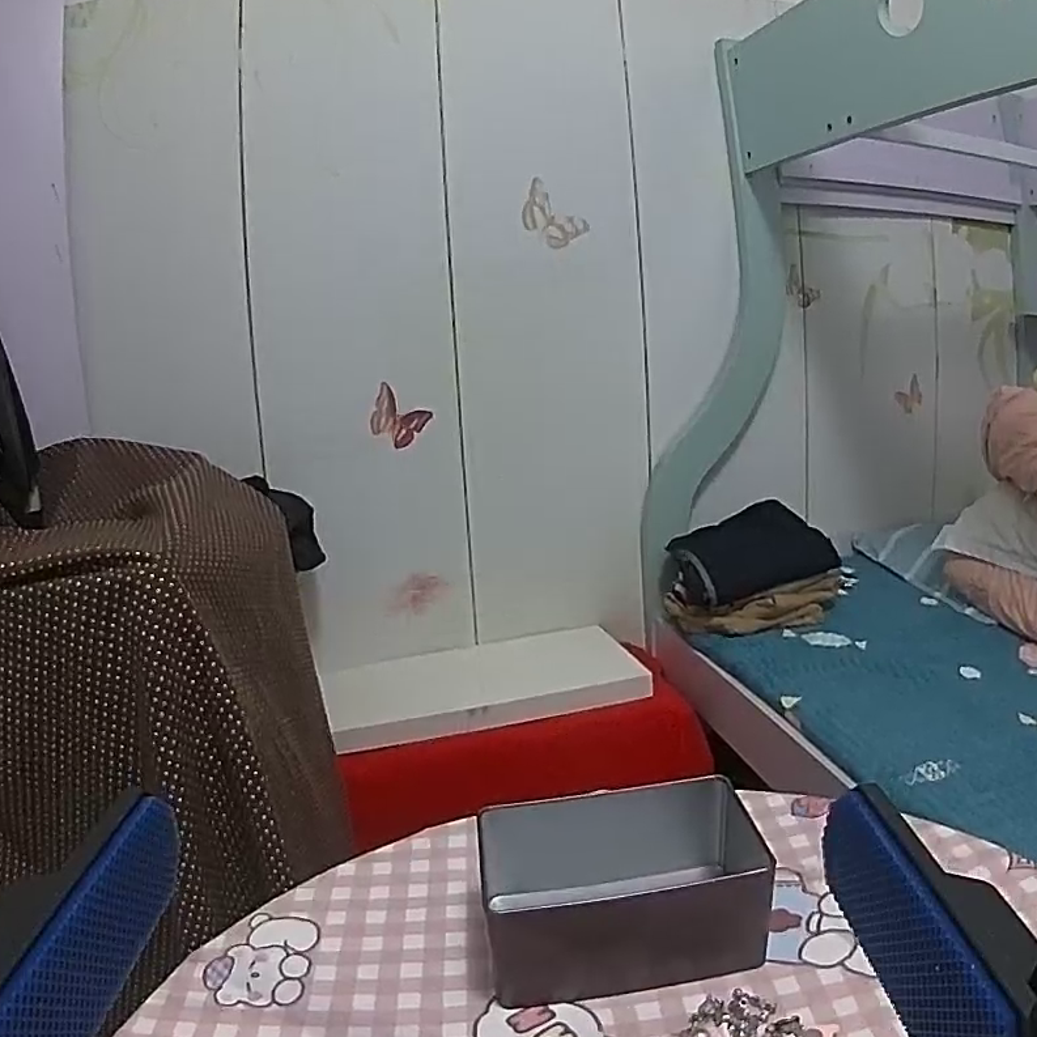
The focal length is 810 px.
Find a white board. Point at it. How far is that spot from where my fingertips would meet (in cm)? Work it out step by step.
Where the fingertips would meet: pixel (507, 779), depth ≈ 13.1 cm
White board: pixel (340, 50), depth ≈ 138.3 cm
Ahead = object depth − fingertip depth = 138.3 − 13.1 = 125.2 cm
Right of the fingertips ≈ -34.3 cm
Down from the fingertips ≈ -109.0 cm
Distance = √(ahead² + right² + down²) = √(125.2² + (-34.3)² + (-109.0)²) = 169.5 cm
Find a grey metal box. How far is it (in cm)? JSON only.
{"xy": [637, 917], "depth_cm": 36.3}
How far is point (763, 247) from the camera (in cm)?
164.3
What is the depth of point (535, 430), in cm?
167.5
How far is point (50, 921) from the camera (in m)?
0.075
